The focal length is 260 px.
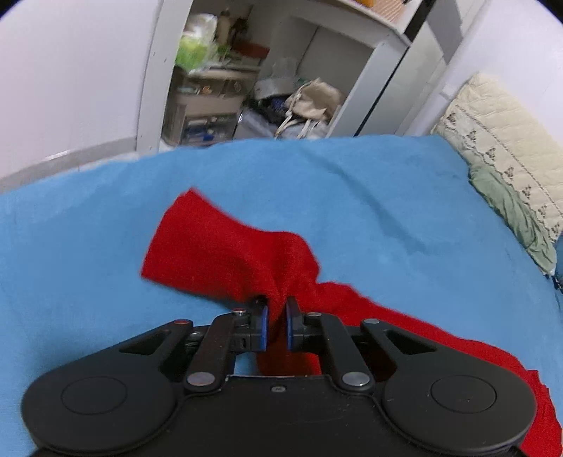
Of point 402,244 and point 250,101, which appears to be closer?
point 402,244

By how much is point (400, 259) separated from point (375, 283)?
0.066 metres

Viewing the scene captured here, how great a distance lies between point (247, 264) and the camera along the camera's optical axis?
0.154 m

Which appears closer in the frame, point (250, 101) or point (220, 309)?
point (220, 309)

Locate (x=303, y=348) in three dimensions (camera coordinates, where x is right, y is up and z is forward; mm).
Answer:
(10, -43, 101)

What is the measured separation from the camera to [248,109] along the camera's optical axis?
80.8cm

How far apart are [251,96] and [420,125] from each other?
3.658 ft

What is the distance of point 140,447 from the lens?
0.035 metres

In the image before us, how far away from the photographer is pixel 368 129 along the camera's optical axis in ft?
3.033

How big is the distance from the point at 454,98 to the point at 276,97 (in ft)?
3.702

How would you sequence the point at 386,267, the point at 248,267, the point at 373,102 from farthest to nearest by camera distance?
the point at 373,102 > the point at 386,267 > the point at 248,267

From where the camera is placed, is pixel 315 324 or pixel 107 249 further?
pixel 107 249

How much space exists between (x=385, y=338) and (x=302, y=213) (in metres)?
0.184

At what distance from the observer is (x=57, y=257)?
0.135m

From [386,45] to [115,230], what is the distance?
0.747m

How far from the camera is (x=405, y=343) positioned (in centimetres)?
7.9

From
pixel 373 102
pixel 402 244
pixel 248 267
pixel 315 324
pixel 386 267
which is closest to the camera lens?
pixel 315 324

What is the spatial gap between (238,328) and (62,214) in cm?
17.6

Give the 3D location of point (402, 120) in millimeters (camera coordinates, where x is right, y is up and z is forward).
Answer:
(665, 661, 1169)

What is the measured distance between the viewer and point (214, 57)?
59.1 centimetres

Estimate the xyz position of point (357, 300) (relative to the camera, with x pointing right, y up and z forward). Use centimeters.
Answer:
(6.0, -4.4, 18.9)

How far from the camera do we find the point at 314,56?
716 millimetres

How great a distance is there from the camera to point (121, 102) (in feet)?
2.056
